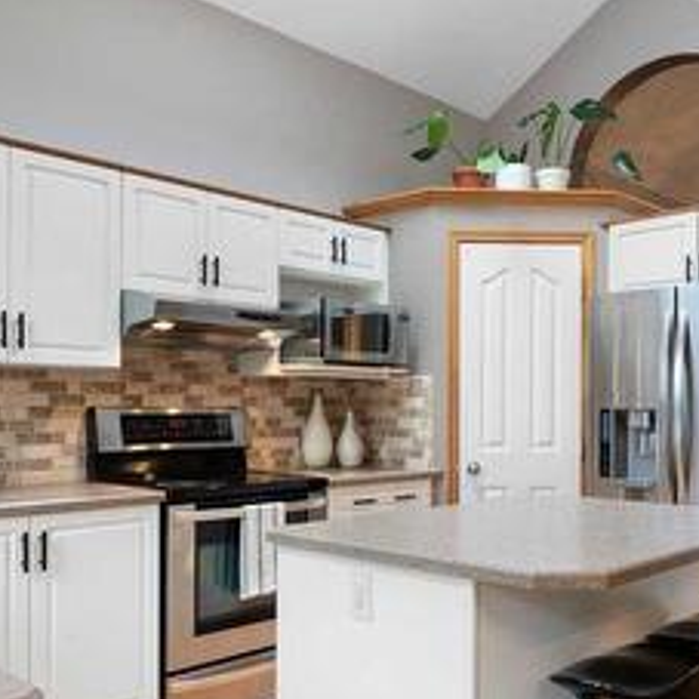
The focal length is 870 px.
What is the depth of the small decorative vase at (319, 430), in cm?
428.5
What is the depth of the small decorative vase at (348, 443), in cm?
436.3
